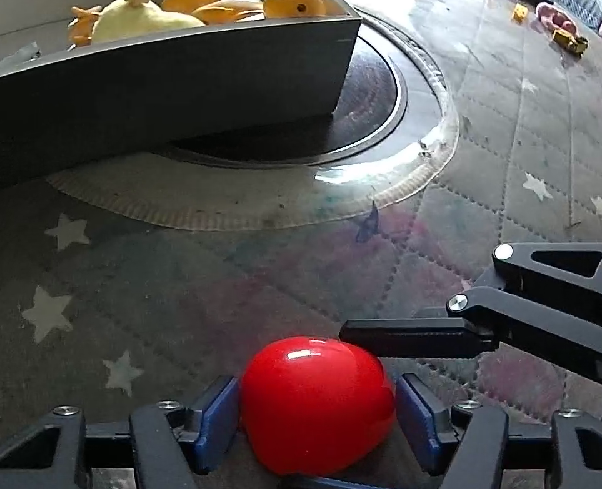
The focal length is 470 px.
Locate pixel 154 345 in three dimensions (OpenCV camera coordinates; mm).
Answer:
(-59, 40, 176)

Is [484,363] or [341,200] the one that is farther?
[341,200]

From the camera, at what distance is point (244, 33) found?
0.211 meters

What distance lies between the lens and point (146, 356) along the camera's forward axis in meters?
0.172

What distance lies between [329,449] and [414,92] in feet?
0.906

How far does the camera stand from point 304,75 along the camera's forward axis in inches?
10.08

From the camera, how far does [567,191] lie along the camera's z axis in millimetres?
290

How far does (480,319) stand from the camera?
153mm

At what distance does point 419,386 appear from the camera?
0.424 ft

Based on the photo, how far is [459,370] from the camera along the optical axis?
0.191 metres

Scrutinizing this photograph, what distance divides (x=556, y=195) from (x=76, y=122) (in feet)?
0.969

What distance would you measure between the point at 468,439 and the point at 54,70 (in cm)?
20.4

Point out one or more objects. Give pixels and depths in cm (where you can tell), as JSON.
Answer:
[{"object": "round glass turntable", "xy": [410, 128]}, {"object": "glossy red toy", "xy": [316, 406], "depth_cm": 14.2}]

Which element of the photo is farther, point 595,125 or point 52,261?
point 595,125

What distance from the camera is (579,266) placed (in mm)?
146

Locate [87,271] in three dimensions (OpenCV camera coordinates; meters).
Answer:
(-0.094, 0.011, 0.191)

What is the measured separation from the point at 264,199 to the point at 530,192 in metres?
0.174

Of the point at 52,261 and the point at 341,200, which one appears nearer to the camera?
the point at 52,261
